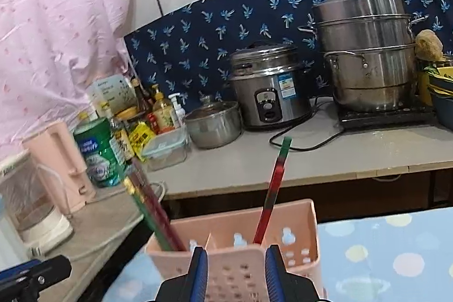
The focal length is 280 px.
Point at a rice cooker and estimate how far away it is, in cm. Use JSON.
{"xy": [268, 75], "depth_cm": 77.7}
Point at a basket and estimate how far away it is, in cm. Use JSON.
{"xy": [237, 300], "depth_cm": 29.8}
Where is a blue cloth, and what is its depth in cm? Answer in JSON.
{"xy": [182, 52], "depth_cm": 108.5}
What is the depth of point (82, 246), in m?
0.51
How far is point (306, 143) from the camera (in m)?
0.72
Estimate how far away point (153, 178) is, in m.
0.79
